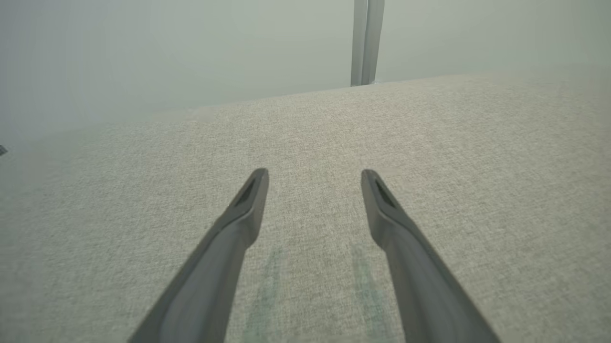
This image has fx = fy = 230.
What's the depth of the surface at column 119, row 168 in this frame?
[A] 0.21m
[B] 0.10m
A
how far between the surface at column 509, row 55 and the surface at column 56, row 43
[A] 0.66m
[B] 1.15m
B
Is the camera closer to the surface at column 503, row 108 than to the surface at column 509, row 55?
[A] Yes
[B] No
A
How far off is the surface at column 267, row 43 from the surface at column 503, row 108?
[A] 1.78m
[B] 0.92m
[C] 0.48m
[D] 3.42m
C
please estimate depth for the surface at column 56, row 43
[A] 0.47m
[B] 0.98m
A
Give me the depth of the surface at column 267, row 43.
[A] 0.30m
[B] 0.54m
B
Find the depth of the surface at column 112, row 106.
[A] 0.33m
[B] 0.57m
B
